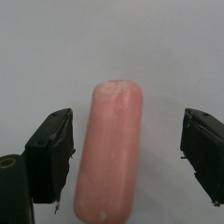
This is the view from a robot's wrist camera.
If you stretched a string from the point at (12, 122) straight to the sausage located at (109, 150), how long would it be? [m] Roughly is fine.

0.11 metres.

Tell me how far into the scene the sausage located at (109, 150) sits, measured from the camera. [m] Roughly is fine.

0.11 metres.

From the camera, how far is the point at (53, 64)? [m] Roughly is fine.

0.19 metres.

Of the point at (12, 122) and the point at (121, 85), is the latter farther from the camera? (yes/no)

No.

